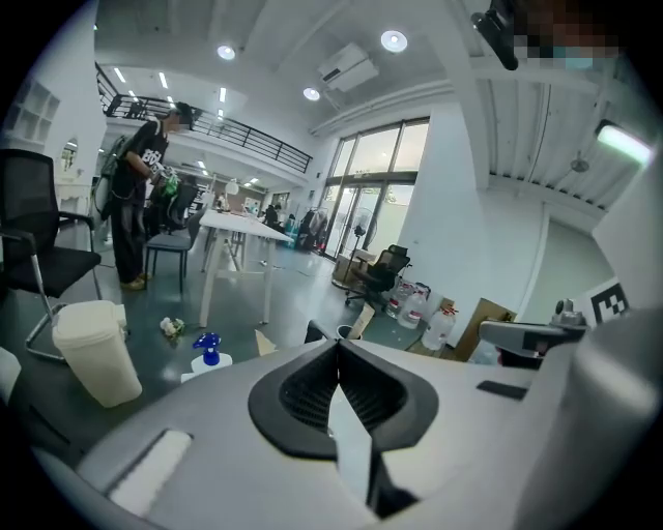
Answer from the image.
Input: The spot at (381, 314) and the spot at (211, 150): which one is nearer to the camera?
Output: The nearer one is the spot at (381, 314).
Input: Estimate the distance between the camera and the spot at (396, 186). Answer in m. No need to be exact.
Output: Roughly 3.3 m.
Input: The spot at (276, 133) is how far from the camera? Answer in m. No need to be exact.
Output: Around 4.3 m.
